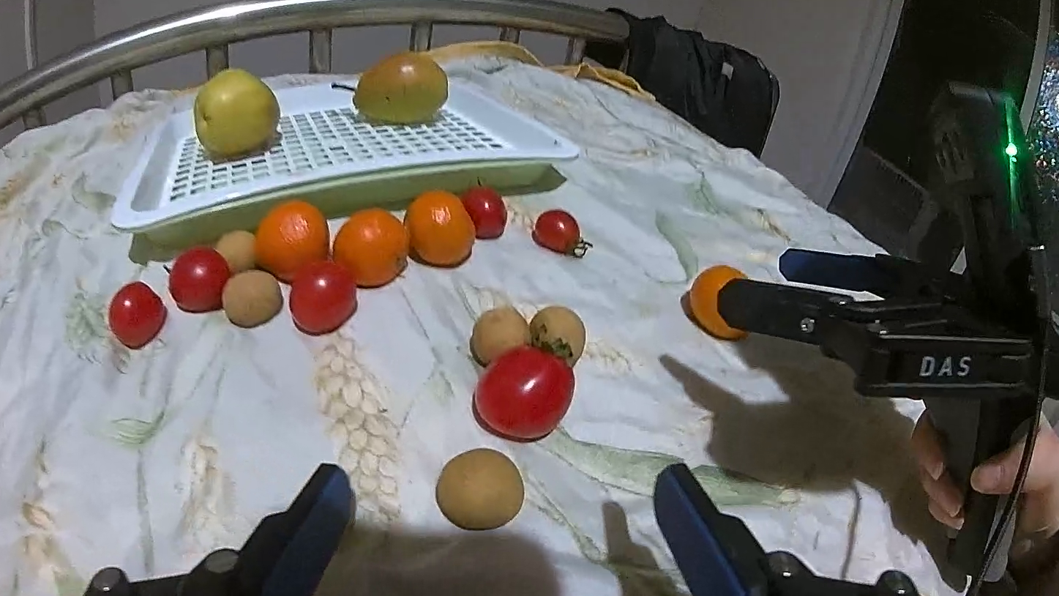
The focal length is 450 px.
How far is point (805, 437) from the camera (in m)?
0.177
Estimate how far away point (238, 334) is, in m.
0.171
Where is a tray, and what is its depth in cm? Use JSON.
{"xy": [165, 188], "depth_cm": 24.3}
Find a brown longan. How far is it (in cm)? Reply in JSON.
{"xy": [481, 488], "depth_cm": 12.7}
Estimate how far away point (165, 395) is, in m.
0.143
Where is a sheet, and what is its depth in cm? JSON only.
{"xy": [143, 430], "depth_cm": 12.9}
